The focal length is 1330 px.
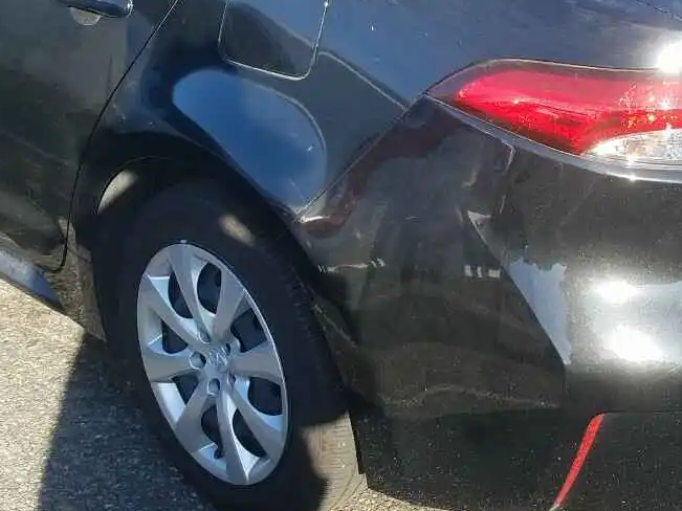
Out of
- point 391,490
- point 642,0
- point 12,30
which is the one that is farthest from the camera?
point 12,30

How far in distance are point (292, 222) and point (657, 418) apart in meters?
0.71

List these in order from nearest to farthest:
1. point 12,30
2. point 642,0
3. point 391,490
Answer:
1. point 642,0
2. point 391,490
3. point 12,30

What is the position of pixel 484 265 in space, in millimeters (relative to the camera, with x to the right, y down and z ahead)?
(230, 16, 2131)

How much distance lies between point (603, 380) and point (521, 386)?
146 millimetres

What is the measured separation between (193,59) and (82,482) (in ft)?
3.38

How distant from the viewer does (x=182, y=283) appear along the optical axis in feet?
9.00

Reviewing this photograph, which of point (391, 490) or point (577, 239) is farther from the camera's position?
point (391, 490)

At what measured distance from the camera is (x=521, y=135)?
2.06 meters

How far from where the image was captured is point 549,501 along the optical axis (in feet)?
7.53

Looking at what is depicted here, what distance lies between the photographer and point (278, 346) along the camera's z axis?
2515 mm

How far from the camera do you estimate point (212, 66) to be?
251 cm

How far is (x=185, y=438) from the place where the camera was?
2.88m

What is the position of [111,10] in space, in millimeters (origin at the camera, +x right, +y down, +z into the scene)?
(-463, -496, 2704)

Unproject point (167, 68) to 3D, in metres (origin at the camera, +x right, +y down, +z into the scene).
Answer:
(-0.34, -0.36, 2.59)

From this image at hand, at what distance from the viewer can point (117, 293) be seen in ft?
9.65

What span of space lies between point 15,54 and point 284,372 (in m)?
1.02

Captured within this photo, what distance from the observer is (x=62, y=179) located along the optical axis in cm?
297

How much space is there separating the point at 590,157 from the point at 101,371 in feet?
5.83

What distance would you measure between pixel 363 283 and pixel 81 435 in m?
1.16

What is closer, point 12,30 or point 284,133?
point 284,133

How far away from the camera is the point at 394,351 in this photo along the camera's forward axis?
2.31m

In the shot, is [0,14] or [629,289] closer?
[629,289]
